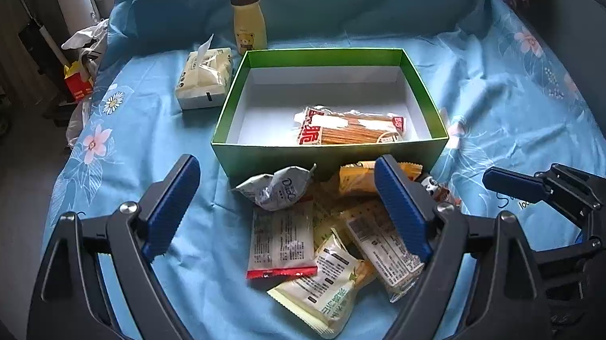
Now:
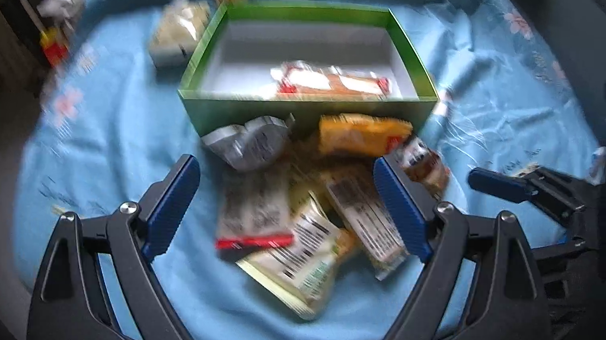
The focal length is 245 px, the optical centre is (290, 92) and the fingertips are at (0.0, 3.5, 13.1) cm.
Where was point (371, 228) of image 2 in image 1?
[385, 258]
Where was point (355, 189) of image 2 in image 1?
[371, 225]
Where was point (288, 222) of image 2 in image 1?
[312, 255]
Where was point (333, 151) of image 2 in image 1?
[351, 191]
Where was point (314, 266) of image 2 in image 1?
[335, 292]
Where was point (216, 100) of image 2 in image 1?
[244, 146]
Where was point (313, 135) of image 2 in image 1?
[333, 178]
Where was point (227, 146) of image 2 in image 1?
[255, 189]
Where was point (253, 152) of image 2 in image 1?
[279, 193]
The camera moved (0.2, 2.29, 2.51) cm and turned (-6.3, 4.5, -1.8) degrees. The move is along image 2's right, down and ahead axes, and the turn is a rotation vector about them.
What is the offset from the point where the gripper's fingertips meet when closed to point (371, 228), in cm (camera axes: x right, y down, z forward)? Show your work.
Match in image 1: (385, 258)
Lens distortion: too large to triangulate
Depth ≈ 17.1 cm
Right of the camera ≈ 6.7 cm
Down from the camera ≈ 11.2 cm
From the fingertips = (right, down, depth) - fingertips = (6.7, 11.2, 17.1) - (0.0, 3.5, 13.1) = (6.7, 7.7, 4.0) cm
Between the fingers? no
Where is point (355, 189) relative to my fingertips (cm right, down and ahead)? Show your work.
Match in image 1: (371, 225)
Lens distortion: too large to triangulate
Depth ≈ 20.3 cm
Right of the camera ≈ 5.9 cm
Down from the camera ≈ 8.8 cm
From the fingertips = (right, down, depth) - fingertips = (5.9, 8.8, 20.3) - (0.0, 3.5, 13.1) = (5.9, 5.3, 7.2) cm
Between the fingers? no
